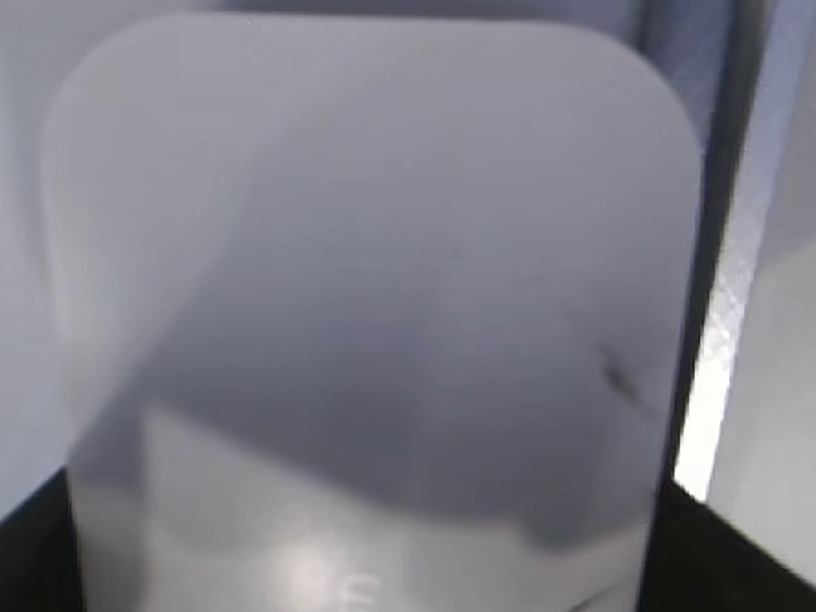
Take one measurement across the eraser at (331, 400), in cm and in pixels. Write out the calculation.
Actual size ≈ 6.1 cm
Opposite edges: (72, 400), (669, 400)
Size in pixels = 669 − 72 = 597 px
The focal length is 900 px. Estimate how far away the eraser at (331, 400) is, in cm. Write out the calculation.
Depth = focal length × actual size ÷ size in pixels = 900 × 6.1 ÷ 597 = 9.2 cm
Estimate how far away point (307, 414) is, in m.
0.092
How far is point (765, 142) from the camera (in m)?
0.114
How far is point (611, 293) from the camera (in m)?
0.088
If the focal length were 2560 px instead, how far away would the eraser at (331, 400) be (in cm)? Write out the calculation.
Depth = focal length × actual size ÷ size in pixels = 2560 × 6.1 ÷ 597 = 26.2 cm
